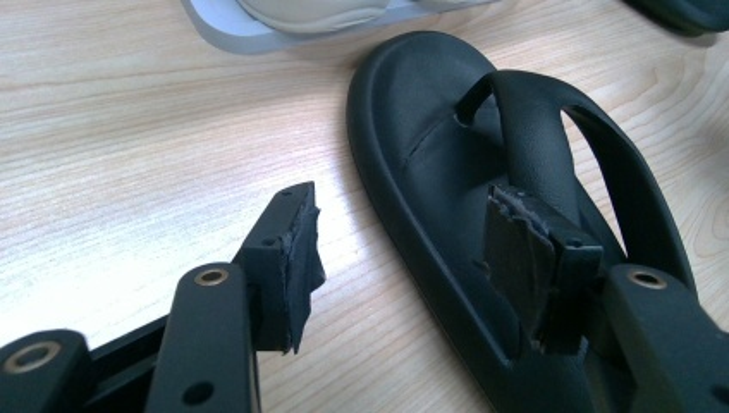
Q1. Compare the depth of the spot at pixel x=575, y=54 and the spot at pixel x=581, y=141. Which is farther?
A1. spot at pixel x=575, y=54

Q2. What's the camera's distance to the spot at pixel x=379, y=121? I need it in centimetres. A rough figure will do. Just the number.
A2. 18

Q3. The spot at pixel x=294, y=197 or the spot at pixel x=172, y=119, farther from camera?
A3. spot at pixel x=172, y=119

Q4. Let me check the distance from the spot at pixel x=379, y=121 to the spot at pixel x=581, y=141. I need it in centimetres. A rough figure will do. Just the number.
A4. 16

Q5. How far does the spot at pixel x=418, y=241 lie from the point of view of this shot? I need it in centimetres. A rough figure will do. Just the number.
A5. 16

